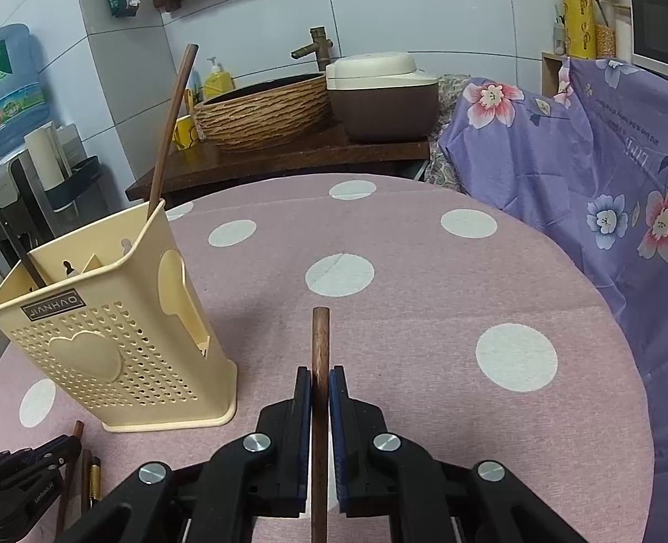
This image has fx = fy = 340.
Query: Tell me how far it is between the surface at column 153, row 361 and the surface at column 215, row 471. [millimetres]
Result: 143 millimeters
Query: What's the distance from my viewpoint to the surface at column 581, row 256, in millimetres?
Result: 559 millimeters
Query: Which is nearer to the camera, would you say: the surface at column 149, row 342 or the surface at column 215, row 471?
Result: the surface at column 215, row 471
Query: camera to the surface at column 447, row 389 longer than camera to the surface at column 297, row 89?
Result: no
